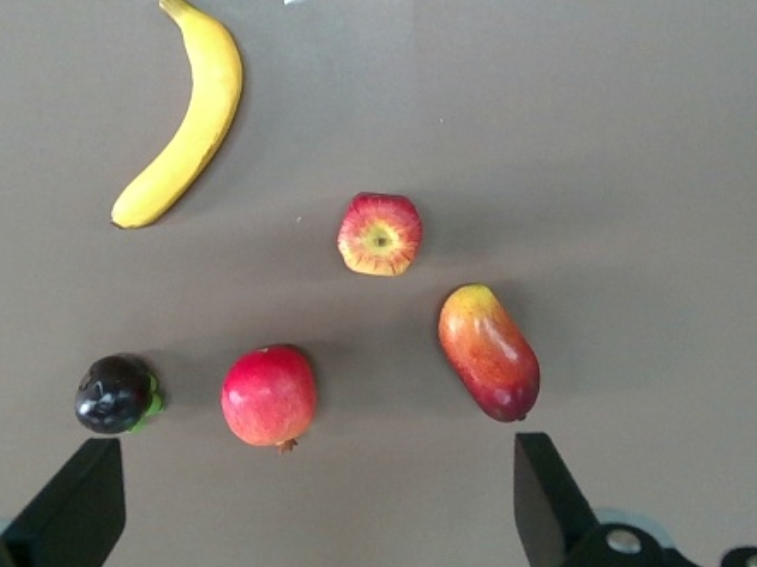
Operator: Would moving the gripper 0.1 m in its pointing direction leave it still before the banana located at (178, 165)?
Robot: Yes
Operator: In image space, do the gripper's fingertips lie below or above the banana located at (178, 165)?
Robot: Below
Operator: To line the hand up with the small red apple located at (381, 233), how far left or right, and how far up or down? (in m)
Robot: Right: 0.022 m and up: 0.006 m
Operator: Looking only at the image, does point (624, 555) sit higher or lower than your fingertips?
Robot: Lower
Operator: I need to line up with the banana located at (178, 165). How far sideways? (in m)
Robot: Left: 0.136 m
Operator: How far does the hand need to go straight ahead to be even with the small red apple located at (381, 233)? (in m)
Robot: About 0.341 m
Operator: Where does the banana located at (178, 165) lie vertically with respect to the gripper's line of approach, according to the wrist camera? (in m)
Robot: Up: 0.057 m
